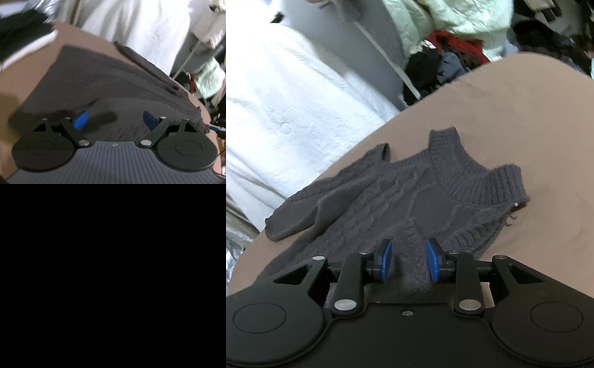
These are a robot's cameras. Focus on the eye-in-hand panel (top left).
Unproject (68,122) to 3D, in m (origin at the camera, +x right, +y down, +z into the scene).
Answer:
(-0.043, 0.027, 0.091)

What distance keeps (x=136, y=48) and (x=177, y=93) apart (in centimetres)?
43.9

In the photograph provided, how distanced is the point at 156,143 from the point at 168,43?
2.504 ft

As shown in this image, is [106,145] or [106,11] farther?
[106,11]

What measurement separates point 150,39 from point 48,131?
74.6 cm

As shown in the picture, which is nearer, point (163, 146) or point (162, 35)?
point (163, 146)

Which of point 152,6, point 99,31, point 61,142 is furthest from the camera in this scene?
point 99,31

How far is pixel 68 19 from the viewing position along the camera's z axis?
2.747 feet

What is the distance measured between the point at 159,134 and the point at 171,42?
76.3cm

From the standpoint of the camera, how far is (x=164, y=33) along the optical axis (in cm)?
59.5

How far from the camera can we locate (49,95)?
0.199 metres

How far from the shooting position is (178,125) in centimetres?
8.1

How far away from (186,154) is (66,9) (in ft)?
4.019

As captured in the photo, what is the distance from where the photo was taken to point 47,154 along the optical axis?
4.7cm

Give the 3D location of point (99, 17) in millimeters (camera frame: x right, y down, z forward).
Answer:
(-119, -581, 666)

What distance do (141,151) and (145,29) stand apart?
2.418ft

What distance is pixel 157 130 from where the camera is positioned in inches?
3.04

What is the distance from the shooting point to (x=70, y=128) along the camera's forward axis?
0.080 metres

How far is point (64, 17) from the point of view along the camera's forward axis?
30.81 inches

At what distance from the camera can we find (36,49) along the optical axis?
0.254 m

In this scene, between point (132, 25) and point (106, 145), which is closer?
point (106, 145)

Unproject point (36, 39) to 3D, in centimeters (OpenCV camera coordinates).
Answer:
(-24.7, -17.0, 23.8)

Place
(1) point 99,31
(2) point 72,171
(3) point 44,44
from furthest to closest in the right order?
(1) point 99,31, (3) point 44,44, (2) point 72,171
